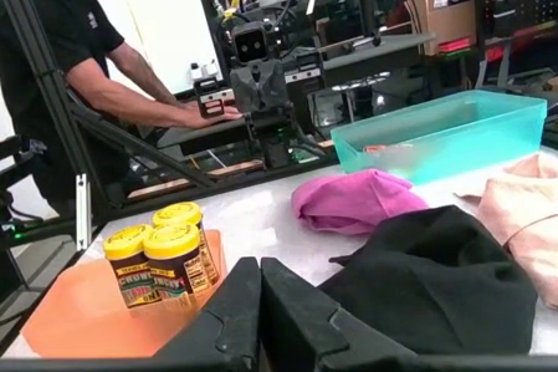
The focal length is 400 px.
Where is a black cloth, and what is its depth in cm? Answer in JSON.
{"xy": [433, 285], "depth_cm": 27.0}
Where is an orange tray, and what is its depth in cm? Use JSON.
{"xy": [57, 332], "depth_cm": 39.4}
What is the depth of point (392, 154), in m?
0.556
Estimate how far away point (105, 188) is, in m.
0.808
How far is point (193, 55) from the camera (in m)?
3.033
